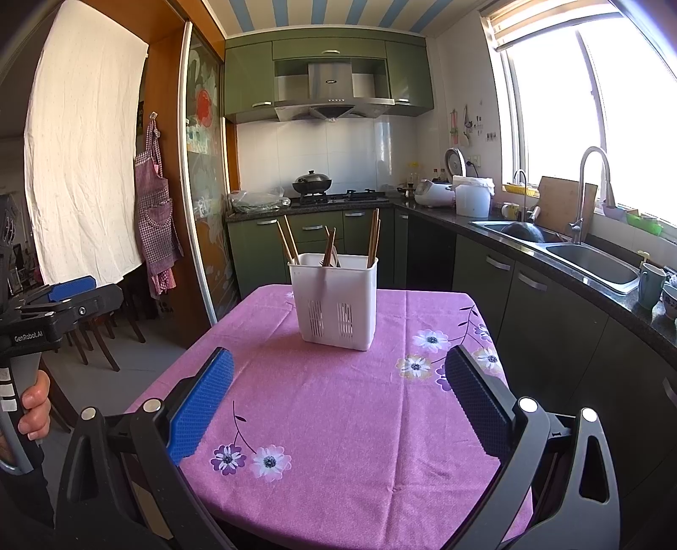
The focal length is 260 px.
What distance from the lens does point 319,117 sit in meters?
1.98

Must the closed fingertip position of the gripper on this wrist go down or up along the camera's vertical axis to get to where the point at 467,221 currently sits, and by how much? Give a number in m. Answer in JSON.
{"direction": "up", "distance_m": 0.320}

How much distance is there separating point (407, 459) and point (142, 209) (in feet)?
5.01

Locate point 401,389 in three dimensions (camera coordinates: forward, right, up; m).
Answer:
(0.358, 0.097, -0.164)

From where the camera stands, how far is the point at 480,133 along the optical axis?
141.2 cm

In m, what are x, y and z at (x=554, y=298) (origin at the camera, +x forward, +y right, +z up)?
(0.540, 0.613, -0.053)

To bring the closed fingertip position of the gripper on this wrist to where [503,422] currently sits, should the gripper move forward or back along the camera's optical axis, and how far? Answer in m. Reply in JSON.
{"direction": "back", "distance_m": 0.070}

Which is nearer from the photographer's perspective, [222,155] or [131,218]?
[131,218]

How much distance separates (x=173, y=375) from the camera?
0.39 meters

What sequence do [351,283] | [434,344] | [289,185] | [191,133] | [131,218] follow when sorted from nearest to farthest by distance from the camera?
[351,283] < [434,344] < [131,218] < [191,133] < [289,185]

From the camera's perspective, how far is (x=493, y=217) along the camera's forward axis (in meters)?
1.21

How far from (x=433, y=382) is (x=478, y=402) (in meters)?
0.32

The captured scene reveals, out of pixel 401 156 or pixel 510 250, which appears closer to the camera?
pixel 510 250

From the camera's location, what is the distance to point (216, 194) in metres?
1.67

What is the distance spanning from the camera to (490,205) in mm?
1309

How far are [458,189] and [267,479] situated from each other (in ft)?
4.79

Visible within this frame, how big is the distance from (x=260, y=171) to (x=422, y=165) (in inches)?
59.17

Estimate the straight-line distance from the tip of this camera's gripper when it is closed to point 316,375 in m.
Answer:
0.30

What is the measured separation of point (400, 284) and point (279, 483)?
189.1 centimetres

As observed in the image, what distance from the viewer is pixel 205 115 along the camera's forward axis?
4.458ft

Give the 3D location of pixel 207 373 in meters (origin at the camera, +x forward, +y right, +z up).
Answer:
(0.090, -0.051, -0.037)

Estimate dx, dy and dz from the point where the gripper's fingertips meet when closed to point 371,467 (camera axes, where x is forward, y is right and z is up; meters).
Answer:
(0.112, 0.039, -0.180)

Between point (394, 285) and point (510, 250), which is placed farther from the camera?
point (394, 285)

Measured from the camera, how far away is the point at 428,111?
1.90 m

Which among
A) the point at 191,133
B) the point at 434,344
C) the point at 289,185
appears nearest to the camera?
the point at 434,344

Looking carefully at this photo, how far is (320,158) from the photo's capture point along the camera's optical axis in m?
2.21

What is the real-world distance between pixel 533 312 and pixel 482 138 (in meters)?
1.39
